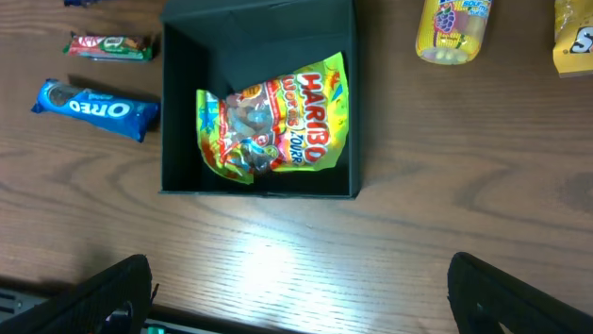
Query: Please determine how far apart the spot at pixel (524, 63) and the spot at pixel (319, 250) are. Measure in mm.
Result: 284 mm
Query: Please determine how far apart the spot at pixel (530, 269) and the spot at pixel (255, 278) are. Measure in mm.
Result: 290 mm
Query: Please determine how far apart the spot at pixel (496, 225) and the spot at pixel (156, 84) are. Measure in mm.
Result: 434 mm
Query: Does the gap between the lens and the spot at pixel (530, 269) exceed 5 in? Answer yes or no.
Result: Yes
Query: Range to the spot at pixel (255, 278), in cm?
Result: 37 cm
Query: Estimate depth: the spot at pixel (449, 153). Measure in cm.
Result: 32 cm
